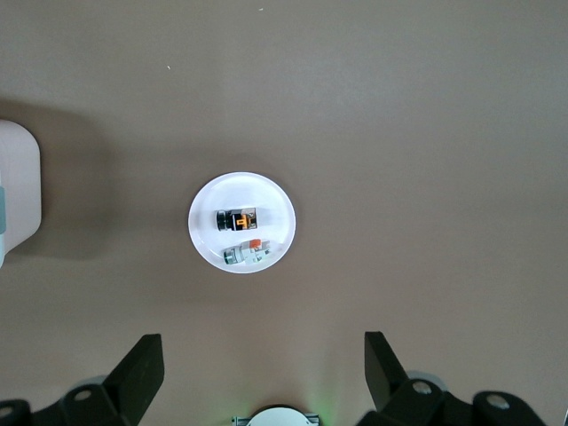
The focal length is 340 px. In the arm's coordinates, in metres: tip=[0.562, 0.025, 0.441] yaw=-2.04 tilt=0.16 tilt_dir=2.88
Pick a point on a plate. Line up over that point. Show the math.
Plate: pixel (258, 190)
Going straight down, the gripper lands at: (267, 179)
Gap right in the image ≈ -0.016 m
Gap up in the image ≈ -0.019 m
Image right, in the arm's axes = (cos(yaw), sin(yaw)) = (cos(-2.04), sin(-2.04)) = (-0.452, -0.892)
Image up, in the arm's axes = (-sin(yaw), cos(yaw)) = (0.892, -0.452)
Move = gap right × image right + gap up × image up = -0.016 × (-0.452, -0.892) + (-0.019) × (0.892, -0.452) = (-0.010, 0.023) m
Target = tip + move = (0.562, 0.025) + (-0.010, 0.023) = (0.552, 0.048) m
Length of the move = √((-0.010)² + 0.023²) = 0.025 m
Lined up before moving (within 0.02 m)? 0.025 ≥ 0.02, so no
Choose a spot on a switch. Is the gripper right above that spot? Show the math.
Switch: pixel (237, 217)
Going straight down, the gripper lands at: (267, 179)
Gap right in the image ≈ -0.052 m
Gap up in the image ≈ -0.059 m
Image right, in the arm's axes = (cos(yaw), sin(yaw)) = (cos(-2.04), sin(-2.04)) = (-0.452, -0.892)
Image up, in the arm's axes = (-sin(yaw), cos(yaw)) = (0.892, -0.452)
Move = gap right × image right + gap up × image up = -0.052 × (-0.452, -0.892) + (-0.059) × (0.892, -0.452) = (-0.029, 0.073) m
Target = tip + move = (0.562, 0.025) + (-0.029, 0.073) = (0.533, 0.098) m
Length of the move = √((-0.029)² + 0.073²) = 0.079 m
Lined up (within 0.02 m)? 0.079 ≥ 0.02, so no
